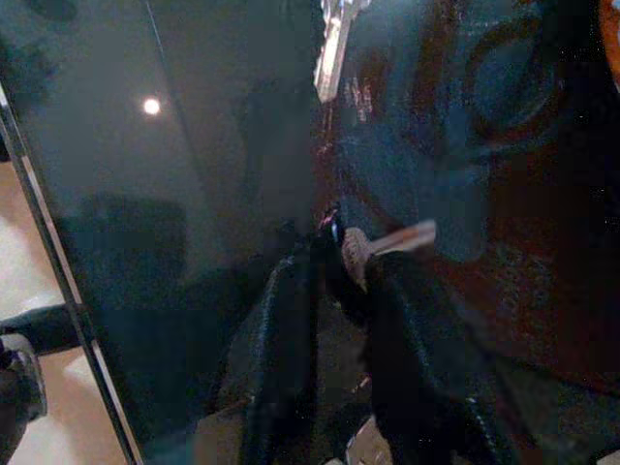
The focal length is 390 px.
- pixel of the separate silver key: (387, 242)
